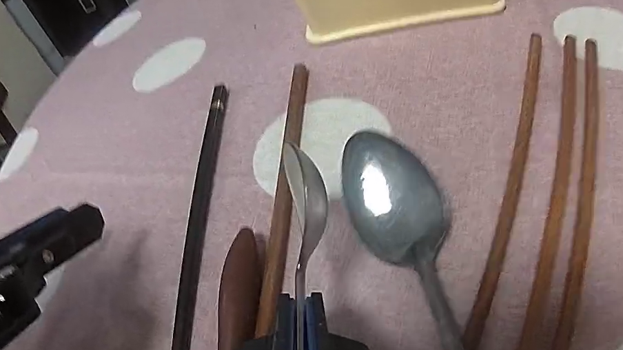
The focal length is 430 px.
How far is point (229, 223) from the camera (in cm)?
19.2
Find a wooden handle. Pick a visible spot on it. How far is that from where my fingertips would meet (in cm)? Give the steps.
Where the fingertips would meet: pixel (301, 315), depth ≈ 12.9 cm
Wooden handle: pixel (239, 278), depth ≈ 15.8 cm
Ahead = object depth - fingertip depth = 15.8 - 12.9 = 2.9 cm
Right of the fingertips ≈ -2.3 cm
Down from the fingertips ≈ -0.6 cm
Distance = √(ahead² + right² + down²) = √(2.9² + (-2.3)² + (-0.6)²) = 3.7 cm
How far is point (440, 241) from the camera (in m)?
0.145
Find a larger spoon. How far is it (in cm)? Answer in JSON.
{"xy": [391, 196], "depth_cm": 14.7}
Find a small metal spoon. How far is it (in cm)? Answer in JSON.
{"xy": [308, 196], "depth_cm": 14.6}
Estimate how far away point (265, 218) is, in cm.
18.6
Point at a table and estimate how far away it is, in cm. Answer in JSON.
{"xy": [608, 202], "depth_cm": 13.2}
